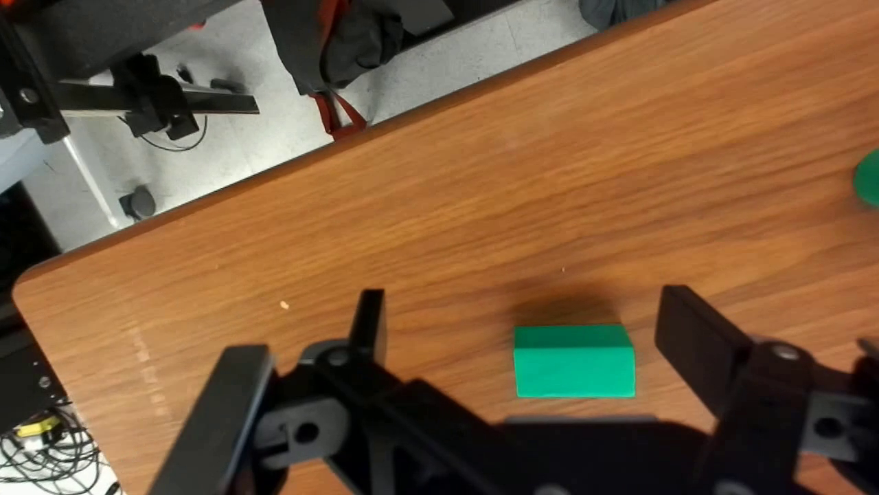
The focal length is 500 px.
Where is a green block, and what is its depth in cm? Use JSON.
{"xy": [575, 371], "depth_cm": 26.3}
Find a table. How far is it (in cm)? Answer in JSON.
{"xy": [440, 226], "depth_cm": 28.1}
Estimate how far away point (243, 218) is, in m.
0.300
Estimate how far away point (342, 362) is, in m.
0.111
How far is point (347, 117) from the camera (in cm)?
105.1
